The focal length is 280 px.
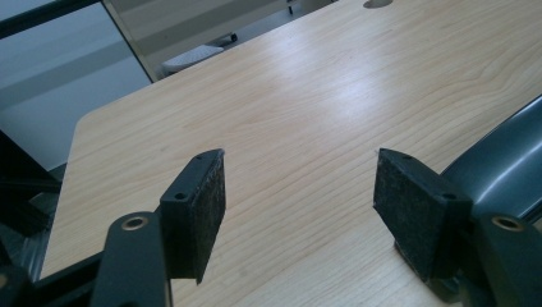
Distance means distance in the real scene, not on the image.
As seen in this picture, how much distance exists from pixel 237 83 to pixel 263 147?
15.6 centimetres

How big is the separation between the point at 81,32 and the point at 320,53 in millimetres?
1170

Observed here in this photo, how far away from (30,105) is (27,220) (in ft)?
1.615

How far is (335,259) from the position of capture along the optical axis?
0.621ft

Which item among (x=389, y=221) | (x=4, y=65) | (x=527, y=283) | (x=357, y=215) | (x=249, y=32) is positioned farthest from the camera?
(x=249, y=32)

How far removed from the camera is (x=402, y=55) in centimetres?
34.6

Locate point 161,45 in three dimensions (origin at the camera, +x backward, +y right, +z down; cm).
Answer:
(-132.8, -52.9, -51.8)

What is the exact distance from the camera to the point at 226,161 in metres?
0.290

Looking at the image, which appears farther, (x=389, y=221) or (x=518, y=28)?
(x=518, y=28)

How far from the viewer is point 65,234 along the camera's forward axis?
27.3 centimetres

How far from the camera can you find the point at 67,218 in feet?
0.953

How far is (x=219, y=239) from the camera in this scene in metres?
0.224

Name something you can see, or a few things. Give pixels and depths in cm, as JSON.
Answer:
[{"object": "stapler", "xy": [505, 159], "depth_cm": 13.9}]

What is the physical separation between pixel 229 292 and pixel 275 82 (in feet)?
0.892

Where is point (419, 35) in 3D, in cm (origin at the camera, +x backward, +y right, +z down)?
(-37.1, 20.0, -15.9)

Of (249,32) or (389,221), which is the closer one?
(389,221)

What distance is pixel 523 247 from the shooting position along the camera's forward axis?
5.4cm

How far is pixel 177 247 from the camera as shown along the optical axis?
0.073 metres
